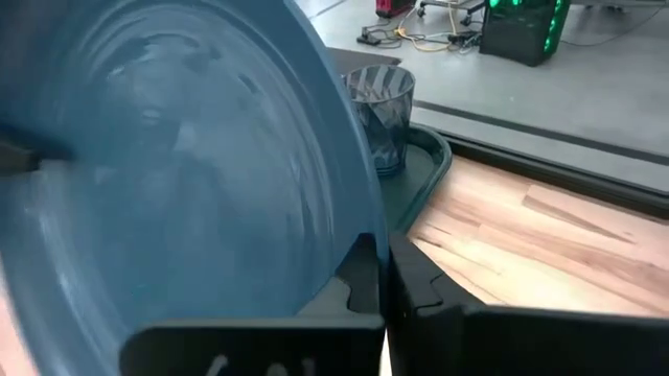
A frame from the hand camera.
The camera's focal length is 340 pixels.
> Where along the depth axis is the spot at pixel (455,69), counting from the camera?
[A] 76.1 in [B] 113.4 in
[B]
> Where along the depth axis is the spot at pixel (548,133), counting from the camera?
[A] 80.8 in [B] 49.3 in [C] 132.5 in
[A]
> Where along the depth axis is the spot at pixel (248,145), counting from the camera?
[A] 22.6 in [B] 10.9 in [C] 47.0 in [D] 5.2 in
[D]
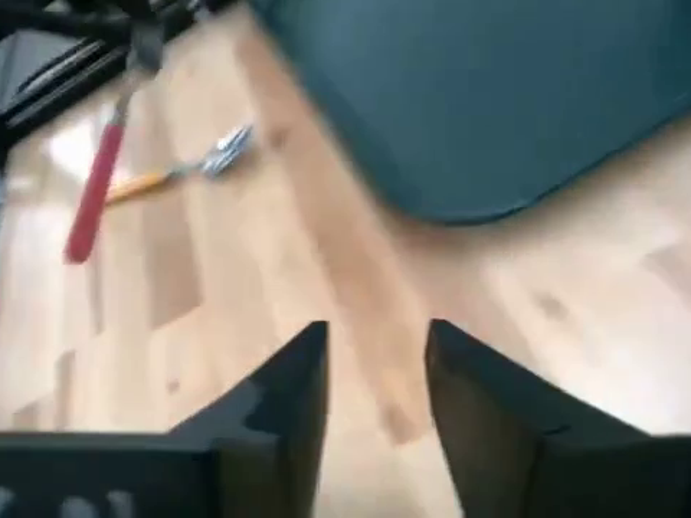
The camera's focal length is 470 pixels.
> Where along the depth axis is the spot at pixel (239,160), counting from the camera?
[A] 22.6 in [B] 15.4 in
[B]
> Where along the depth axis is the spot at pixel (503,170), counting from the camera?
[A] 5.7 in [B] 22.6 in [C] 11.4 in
[C]
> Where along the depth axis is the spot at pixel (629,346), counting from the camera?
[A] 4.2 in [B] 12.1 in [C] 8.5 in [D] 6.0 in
[C]
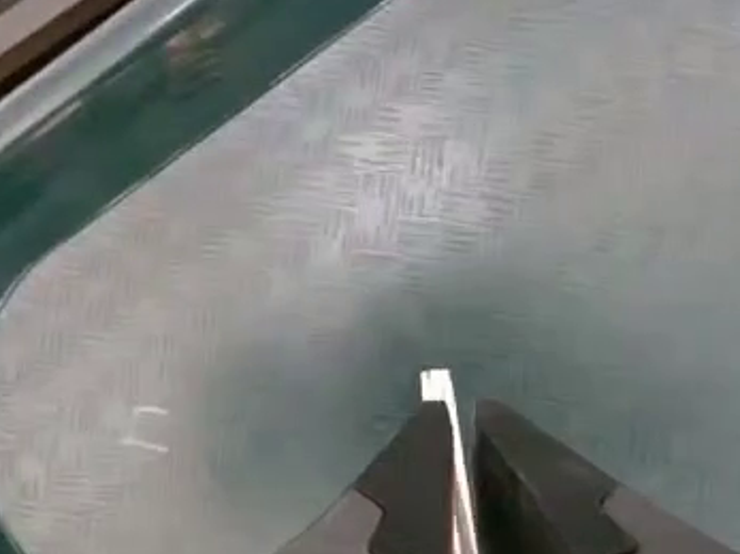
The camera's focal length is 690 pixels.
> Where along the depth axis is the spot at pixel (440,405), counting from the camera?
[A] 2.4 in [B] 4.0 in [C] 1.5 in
[B]
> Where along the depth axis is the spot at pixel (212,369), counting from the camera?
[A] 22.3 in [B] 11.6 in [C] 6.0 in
[C]
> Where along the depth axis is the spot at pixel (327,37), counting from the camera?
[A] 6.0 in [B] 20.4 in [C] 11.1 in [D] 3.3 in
[A]
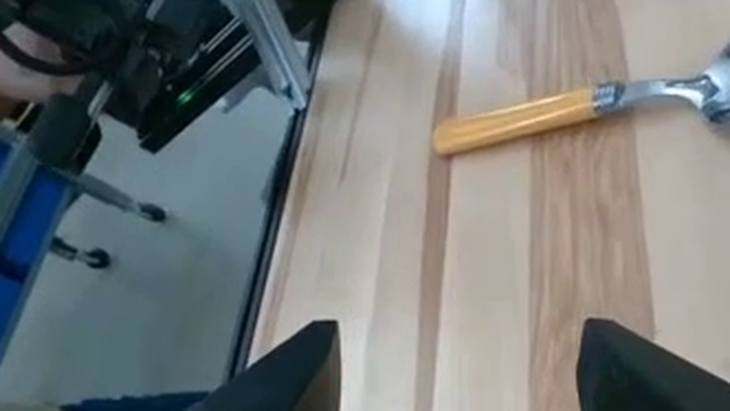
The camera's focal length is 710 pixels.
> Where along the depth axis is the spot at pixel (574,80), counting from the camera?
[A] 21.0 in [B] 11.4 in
[B]
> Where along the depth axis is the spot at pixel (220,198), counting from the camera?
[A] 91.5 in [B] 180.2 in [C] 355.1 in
[A]
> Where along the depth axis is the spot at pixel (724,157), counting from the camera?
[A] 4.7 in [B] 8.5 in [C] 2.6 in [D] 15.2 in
[B]
